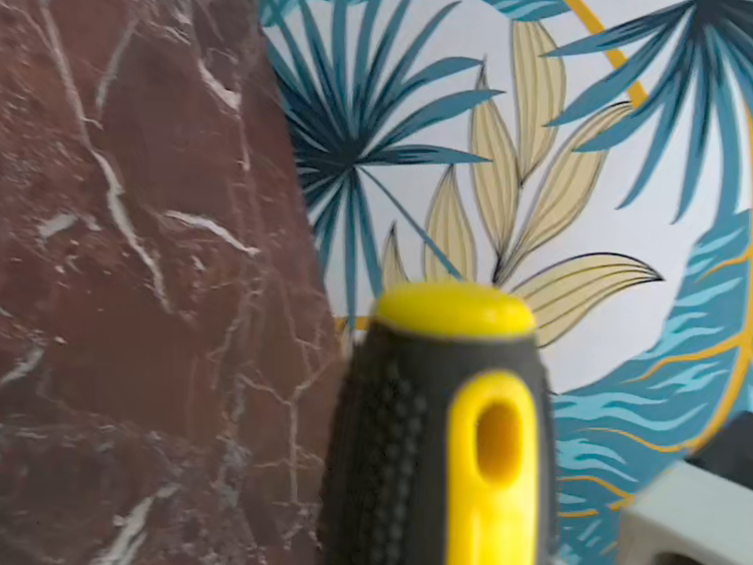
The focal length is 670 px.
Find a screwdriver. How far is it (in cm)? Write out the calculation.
Pixel: (434, 475)
Edge pixels: (319, 561), (554, 561)
Apparent size = 554 - 319 = 235 px
Real size ≈ 2.4 cm
Distance from the camera = focal length · real size / apparent size = 670 · 2.4 / 235 = 6.8 cm
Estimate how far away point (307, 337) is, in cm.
66.0
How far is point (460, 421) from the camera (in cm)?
6.3
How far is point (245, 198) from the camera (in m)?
0.629
